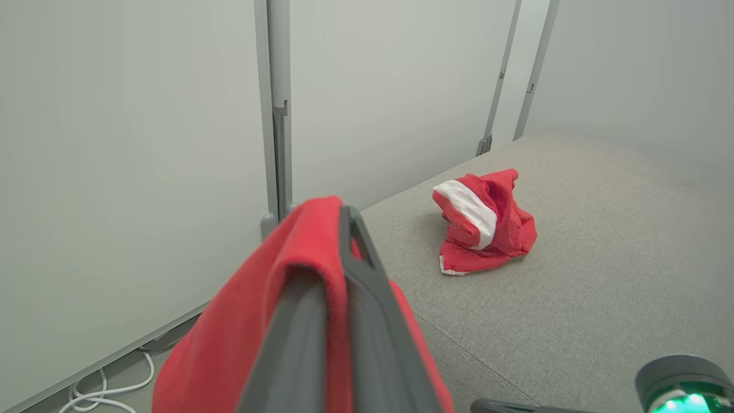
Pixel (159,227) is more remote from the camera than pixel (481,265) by 146 mm.
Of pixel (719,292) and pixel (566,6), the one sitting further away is pixel (566,6).
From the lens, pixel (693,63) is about 986 mm away.
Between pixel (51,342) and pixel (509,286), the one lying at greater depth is pixel (51,342).
